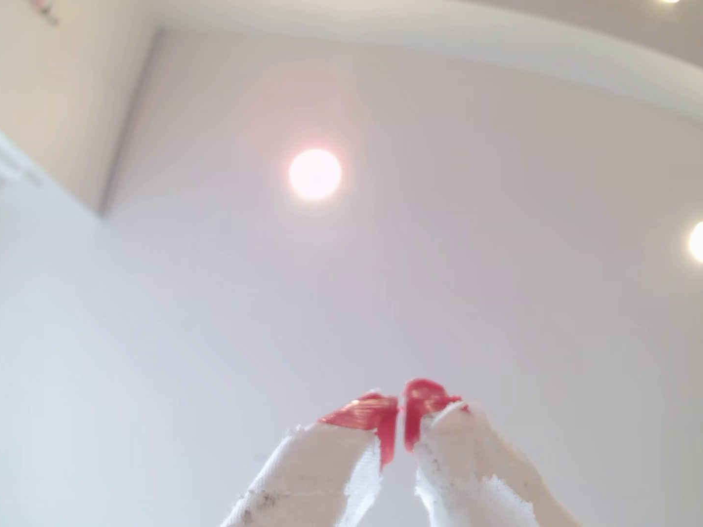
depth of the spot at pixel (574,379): 35.3 cm
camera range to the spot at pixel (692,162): 38.2 cm
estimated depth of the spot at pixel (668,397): 35.0 cm
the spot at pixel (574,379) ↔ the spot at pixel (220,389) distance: 22.0 cm
